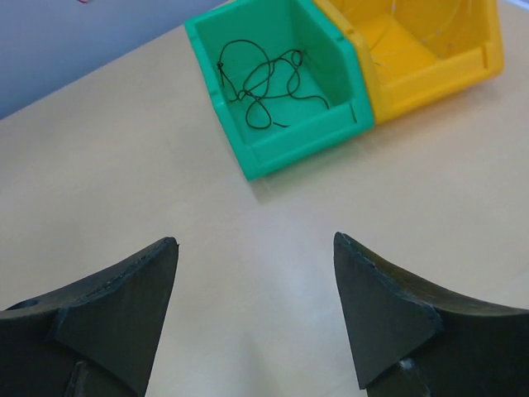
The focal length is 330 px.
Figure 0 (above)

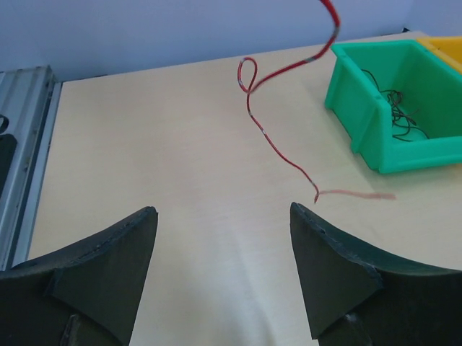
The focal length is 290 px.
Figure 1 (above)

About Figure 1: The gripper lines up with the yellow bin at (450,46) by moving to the right.
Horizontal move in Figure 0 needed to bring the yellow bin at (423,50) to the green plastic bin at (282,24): left.
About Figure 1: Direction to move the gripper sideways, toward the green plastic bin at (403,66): right.
